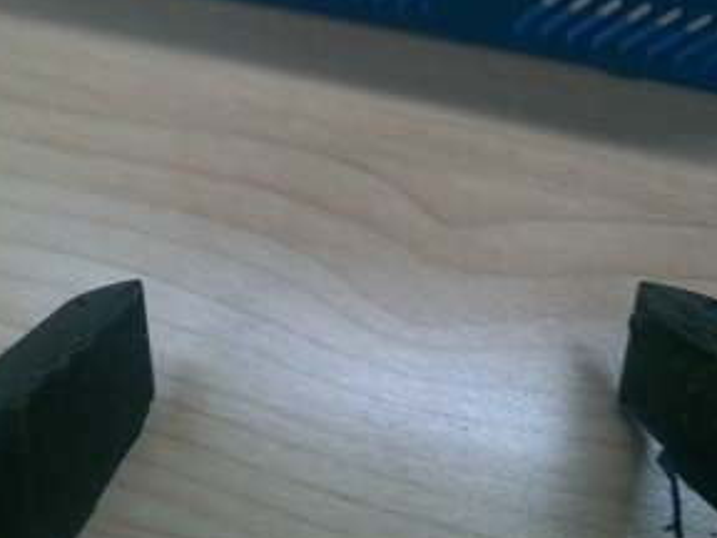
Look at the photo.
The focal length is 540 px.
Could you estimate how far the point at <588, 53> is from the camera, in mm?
136 mm.
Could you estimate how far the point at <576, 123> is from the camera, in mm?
133 mm.
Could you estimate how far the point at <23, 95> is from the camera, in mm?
139 mm.
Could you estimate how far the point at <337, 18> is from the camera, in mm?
151 mm.
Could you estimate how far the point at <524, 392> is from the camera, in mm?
102 mm.
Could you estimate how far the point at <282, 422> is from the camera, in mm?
99 mm.
